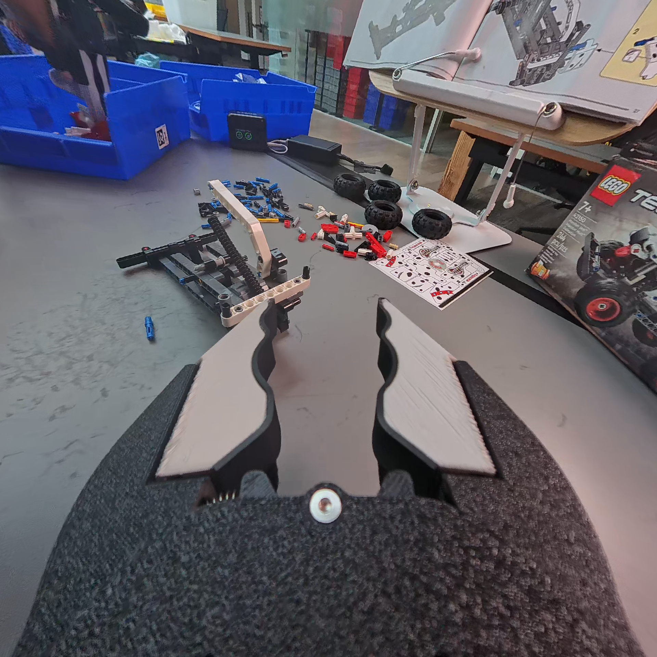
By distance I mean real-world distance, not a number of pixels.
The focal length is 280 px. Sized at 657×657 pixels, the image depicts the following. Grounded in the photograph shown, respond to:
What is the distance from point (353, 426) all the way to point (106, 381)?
0.574 feet

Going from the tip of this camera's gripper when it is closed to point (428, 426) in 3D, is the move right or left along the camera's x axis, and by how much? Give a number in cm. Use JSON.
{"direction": "right", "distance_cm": 2.6}

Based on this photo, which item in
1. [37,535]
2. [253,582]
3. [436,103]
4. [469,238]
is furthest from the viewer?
[469,238]

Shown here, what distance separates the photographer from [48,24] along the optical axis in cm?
37.5

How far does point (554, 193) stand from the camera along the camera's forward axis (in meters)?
3.06

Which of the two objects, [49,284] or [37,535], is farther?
[49,284]

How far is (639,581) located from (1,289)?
491 mm

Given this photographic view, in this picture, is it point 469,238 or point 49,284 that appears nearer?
point 49,284

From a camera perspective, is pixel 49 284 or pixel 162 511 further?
pixel 49 284

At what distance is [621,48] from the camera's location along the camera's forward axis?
0.25 metres

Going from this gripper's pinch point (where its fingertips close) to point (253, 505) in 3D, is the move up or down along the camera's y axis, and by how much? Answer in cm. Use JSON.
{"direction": "down", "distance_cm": 4.8}

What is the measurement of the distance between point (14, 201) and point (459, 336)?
53.7 cm

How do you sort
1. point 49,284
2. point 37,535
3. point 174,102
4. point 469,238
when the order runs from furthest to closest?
point 174,102
point 469,238
point 49,284
point 37,535

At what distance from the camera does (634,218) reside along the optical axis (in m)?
0.26

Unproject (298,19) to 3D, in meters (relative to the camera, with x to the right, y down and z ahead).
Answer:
(-0.466, -4.811, 4.290)

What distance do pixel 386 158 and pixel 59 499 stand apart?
3.83 meters

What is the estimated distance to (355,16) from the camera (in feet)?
12.23

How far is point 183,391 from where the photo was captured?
0.08m

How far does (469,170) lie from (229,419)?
221.9 cm

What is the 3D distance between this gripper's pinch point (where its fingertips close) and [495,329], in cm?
21.9

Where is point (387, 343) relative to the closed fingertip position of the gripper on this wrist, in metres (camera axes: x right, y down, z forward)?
(0.022, 0.020, -0.051)

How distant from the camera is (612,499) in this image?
0.18 metres

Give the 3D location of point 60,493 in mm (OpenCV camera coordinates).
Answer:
(-142, 88, 146)

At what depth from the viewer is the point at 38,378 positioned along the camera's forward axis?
7.38 inches

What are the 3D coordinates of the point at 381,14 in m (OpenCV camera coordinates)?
(0.072, -0.428, 0.376)

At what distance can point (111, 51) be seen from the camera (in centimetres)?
329.0

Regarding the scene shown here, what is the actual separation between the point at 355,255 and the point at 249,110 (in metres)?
0.49
